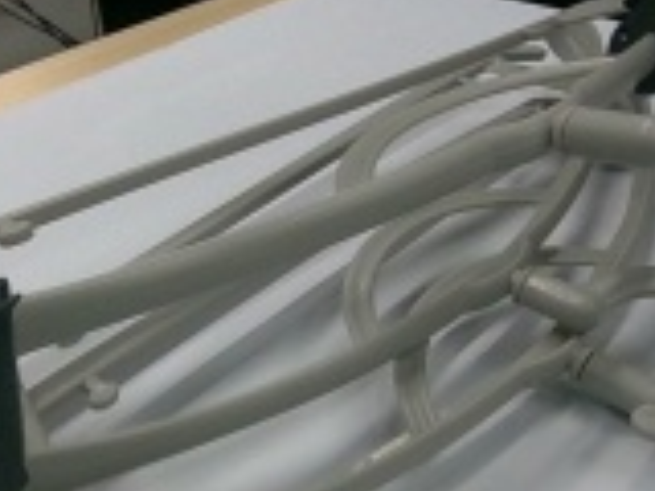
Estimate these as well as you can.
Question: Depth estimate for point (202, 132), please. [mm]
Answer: 454 mm

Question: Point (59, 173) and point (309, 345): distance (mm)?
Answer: 178 mm

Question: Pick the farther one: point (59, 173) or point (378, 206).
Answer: Point (59, 173)

